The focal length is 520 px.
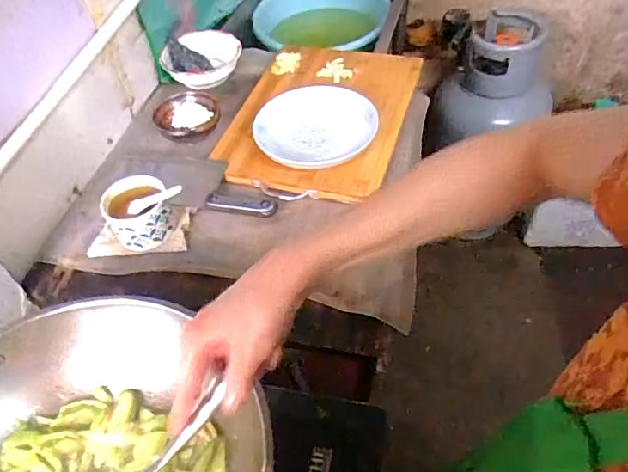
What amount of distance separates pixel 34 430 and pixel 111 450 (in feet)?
0.281

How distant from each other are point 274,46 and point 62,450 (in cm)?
96.0

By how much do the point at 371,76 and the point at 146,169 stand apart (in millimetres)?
435

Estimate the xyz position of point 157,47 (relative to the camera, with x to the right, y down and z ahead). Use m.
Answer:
(-0.295, -0.353, 0.977)

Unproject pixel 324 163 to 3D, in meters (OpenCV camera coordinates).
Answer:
(0.014, -0.106, 0.772)

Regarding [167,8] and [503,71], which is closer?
[167,8]

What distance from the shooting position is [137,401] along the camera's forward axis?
0.553 m

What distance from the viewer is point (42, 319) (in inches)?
21.10

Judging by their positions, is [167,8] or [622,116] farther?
[167,8]

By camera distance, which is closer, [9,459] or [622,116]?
[622,116]

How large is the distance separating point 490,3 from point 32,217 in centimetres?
122.6

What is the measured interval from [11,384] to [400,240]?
43.8 centimetres

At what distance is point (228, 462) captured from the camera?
49.3 centimetres

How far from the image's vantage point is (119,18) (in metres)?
0.862

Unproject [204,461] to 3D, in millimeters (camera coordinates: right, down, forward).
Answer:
(-107, 217, 493)

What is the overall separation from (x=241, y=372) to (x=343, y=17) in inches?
50.09

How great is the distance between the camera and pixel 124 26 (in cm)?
88.7

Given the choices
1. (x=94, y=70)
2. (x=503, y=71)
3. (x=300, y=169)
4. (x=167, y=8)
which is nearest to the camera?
(x=300, y=169)

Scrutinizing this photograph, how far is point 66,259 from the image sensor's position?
72.2cm

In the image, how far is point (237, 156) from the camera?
835mm

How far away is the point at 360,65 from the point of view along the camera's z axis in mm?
971

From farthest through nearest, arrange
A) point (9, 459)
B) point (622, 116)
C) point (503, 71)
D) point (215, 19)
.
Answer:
1. point (503, 71)
2. point (215, 19)
3. point (9, 459)
4. point (622, 116)

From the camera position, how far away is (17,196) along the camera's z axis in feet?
2.488
